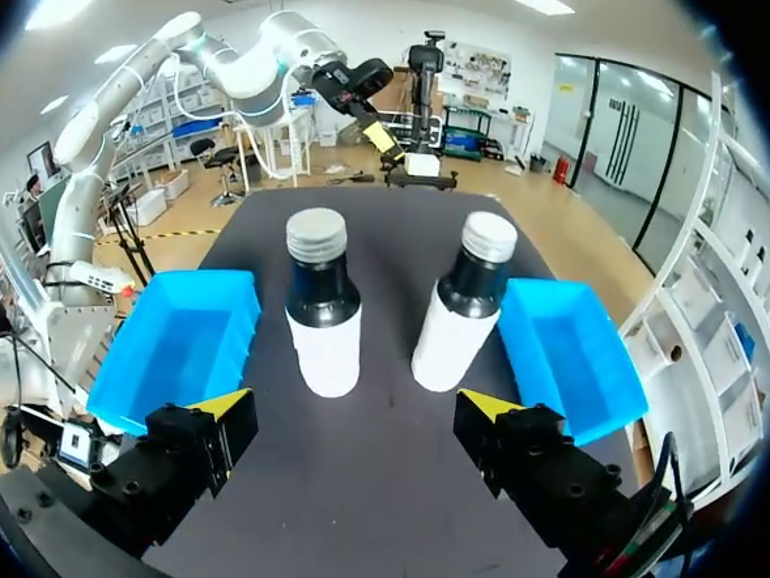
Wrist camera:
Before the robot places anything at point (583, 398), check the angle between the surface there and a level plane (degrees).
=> 2
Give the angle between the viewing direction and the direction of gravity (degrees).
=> 46
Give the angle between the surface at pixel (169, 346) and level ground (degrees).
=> 2
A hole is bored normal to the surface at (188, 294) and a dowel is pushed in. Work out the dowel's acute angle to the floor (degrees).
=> 6
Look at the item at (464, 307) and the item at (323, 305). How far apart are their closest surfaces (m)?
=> 0.06
